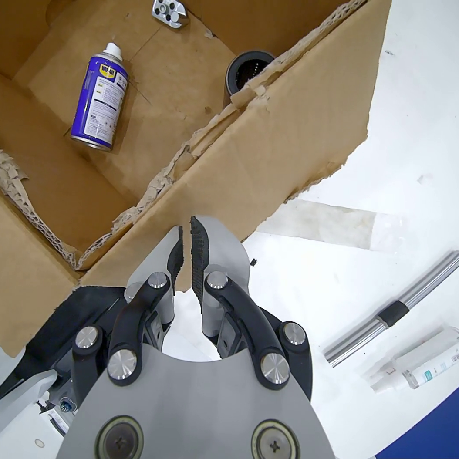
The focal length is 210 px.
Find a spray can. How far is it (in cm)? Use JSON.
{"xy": [100, 100], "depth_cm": 22.6}
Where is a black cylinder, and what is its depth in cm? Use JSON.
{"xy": [244, 72], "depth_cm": 18.8}
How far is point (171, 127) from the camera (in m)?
0.260
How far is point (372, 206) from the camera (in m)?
0.252
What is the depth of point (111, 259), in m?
0.133
